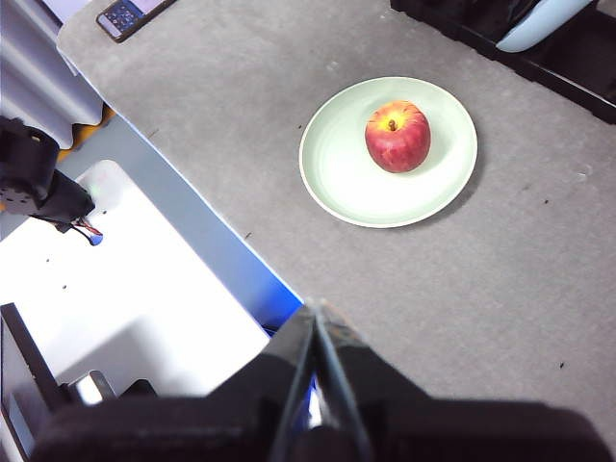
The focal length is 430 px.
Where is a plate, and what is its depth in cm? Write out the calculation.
Position in the image: (337, 164)
Opposite edges: (299, 153), (476, 153)
Span in pixels = 476 − 299 = 177 px
True span ≈ 20.3 cm
Depth = focal length × true span / span in pixels = 430 × 20.3 / 177 = 49.3 cm
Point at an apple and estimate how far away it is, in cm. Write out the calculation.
Position in the image: (397, 135)
Opposite edges: (374, 112), (423, 161)
Span in pixels = √((423 − 374)² + (161 − 112)²) = 69 px
True span ≈ 7.5 cm
Depth = focal length × true span / span in pixels = 430 × 7.5 / 69 = 46.7 cm
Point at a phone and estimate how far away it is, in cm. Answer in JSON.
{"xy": [128, 14], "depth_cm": 69.6}
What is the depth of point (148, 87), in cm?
63.9
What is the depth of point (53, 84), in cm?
146.2
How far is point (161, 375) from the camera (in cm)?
46.5
